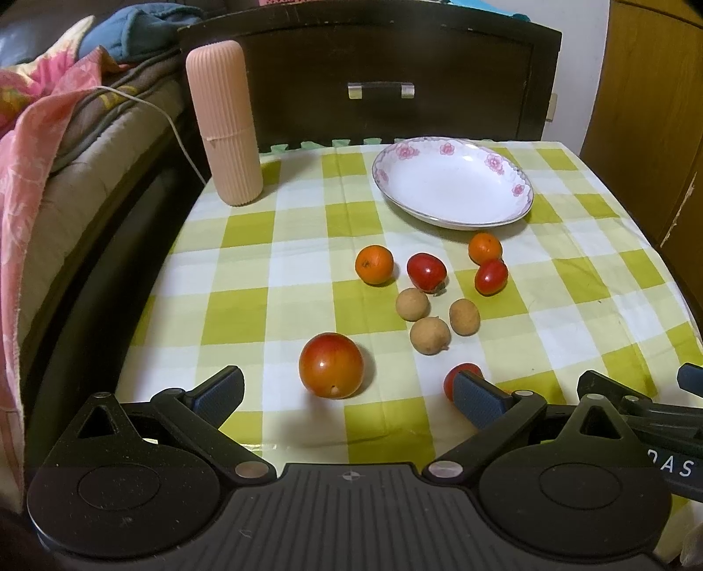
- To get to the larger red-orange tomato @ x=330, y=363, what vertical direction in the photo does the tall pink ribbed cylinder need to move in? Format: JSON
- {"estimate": "down"}
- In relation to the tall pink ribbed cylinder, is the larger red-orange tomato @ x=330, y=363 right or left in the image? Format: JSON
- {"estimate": "right"}
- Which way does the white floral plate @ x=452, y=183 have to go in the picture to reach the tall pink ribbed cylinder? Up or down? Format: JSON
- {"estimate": "up"}
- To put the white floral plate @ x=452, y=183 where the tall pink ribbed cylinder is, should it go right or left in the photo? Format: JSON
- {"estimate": "left"}
